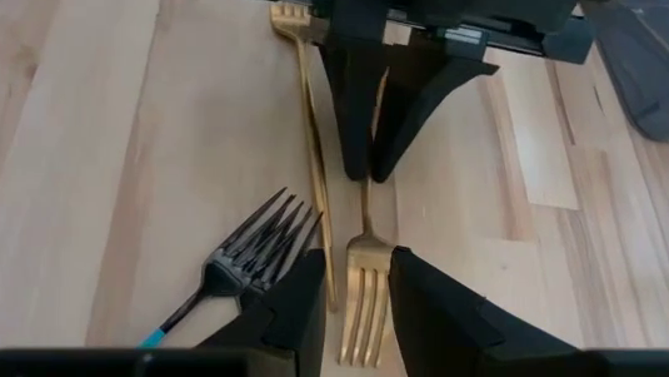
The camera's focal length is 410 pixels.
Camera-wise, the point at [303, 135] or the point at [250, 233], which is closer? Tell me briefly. Closer: the point at [250, 233]
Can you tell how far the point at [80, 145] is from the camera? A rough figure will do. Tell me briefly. I'd estimate 18 cm.
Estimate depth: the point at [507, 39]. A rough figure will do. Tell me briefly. About 19 cm from the camera.
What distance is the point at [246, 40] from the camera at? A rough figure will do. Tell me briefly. 23 cm from the camera.
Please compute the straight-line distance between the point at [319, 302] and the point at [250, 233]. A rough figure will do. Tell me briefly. Estimated: 12 cm.
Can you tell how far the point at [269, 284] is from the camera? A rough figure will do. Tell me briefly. The point at [269, 284] sits about 18 cm away.
